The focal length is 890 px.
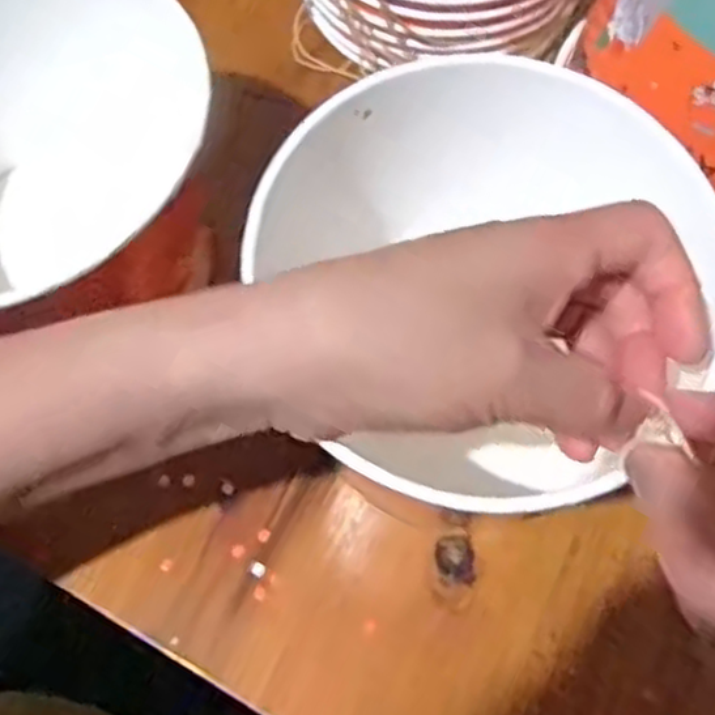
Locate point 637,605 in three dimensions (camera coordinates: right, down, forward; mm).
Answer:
(114, 97, 383)

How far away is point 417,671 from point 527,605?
0.051m

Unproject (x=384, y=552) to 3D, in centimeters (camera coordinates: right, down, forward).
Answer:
(1.2, 7.8, 39.5)

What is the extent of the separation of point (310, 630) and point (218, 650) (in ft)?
0.123

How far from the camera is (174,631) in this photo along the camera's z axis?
390 mm

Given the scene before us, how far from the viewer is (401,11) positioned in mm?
428

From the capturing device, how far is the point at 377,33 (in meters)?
0.439

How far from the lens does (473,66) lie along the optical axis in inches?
12.85

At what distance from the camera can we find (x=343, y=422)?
0.790 feet

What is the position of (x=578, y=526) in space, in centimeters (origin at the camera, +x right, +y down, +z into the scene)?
(9.3, 6.7, 39.0)

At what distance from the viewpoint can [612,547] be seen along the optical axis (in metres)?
0.387

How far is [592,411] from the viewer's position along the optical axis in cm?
24.9

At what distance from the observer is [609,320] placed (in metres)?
0.281

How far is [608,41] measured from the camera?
0.359 meters
